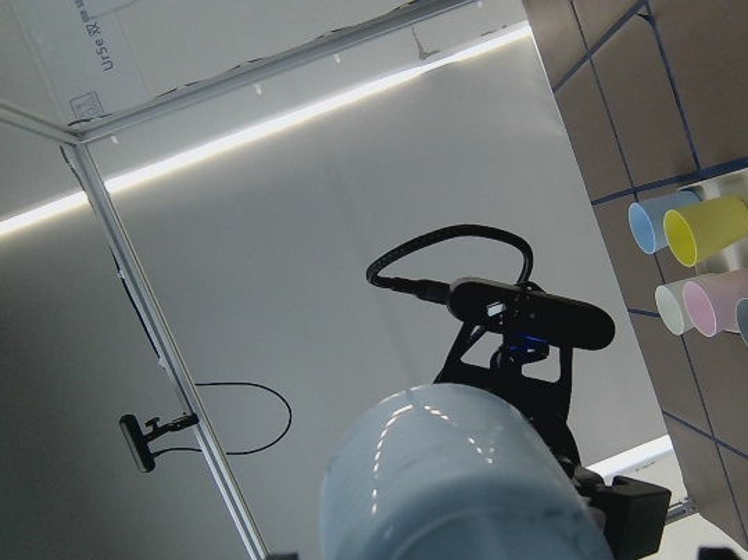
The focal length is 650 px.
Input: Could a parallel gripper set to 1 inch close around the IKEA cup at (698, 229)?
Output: No.
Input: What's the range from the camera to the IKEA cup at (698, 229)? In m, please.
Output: 0.781
